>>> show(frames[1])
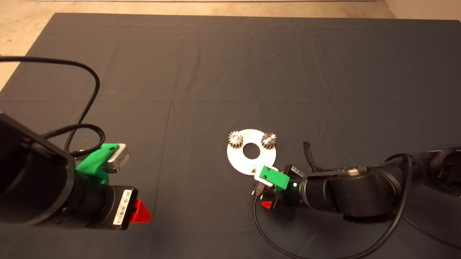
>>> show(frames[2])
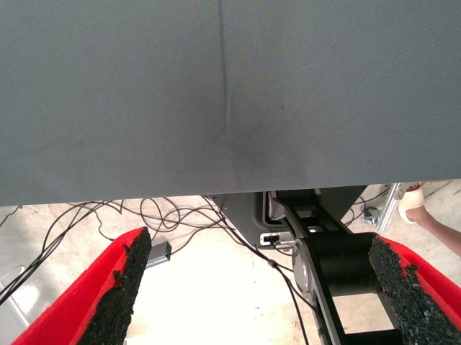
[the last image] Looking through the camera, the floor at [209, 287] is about 150.0 centimeters away.
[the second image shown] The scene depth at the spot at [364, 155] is 26.1 centimeters.
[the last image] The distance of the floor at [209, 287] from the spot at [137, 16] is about 149.3 centimeters.
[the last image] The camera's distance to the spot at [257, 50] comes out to 20.9 centimeters.
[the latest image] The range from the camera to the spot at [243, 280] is 148.6 centimeters.
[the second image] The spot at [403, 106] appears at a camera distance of 24.0 centimeters.
